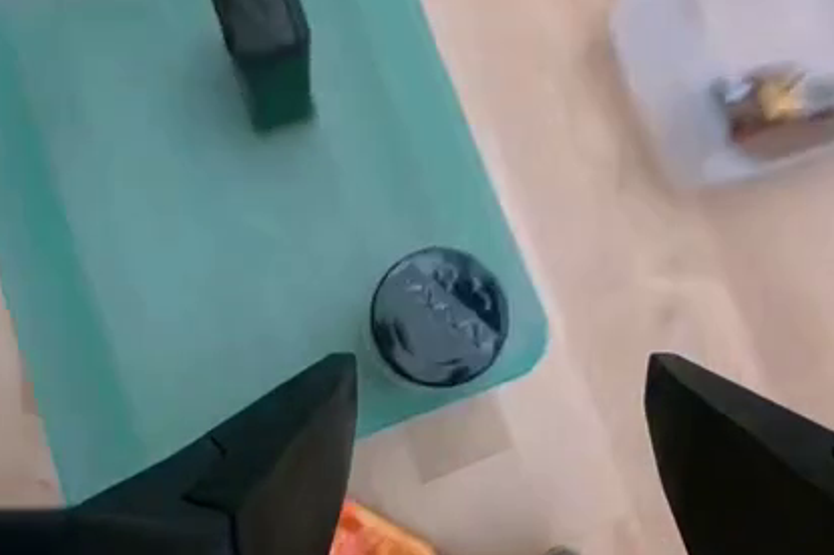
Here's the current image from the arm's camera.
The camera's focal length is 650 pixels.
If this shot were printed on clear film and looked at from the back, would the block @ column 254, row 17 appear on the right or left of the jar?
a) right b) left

a

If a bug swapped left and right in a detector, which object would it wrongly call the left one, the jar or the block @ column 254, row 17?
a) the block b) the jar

b

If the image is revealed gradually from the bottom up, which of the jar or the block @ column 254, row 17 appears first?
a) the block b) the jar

b

